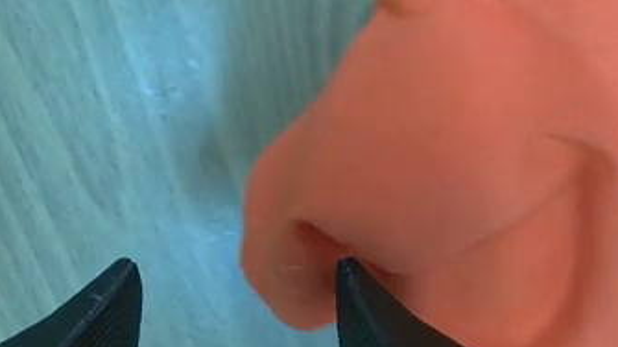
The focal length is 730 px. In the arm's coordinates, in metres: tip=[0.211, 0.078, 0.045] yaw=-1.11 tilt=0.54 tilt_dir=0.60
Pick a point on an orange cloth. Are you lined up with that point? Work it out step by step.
Orange cloth: at (576, 137)
Where the gripper would land: (244, 234)
Offset right in the picture ≈ 0.073 m
Offset up in the picture ≈ 0.023 m
Picture right, in the arm's axes = (cos(yaw), sin(yaw)) = (cos(-1.11), sin(-1.11)) = (0.445, -0.896)
Picture up, in the arm's axes = (-sin(yaw), cos(yaw)) = (0.896, 0.445)
Move = offset right × picture right + offset up × picture up = 0.073 × (0.445, -0.896) + 0.023 × (0.896, 0.445) = (0.053, -0.055) m
New position = tip + move = (0.211, 0.078) + (0.053, -0.055) = (0.264, 0.023) m
Length of the move = √(0.053² + (-0.055)²) = 0.076 m
Lined up (within 0.02 m)? 0.076 ≥ 0.02, so no
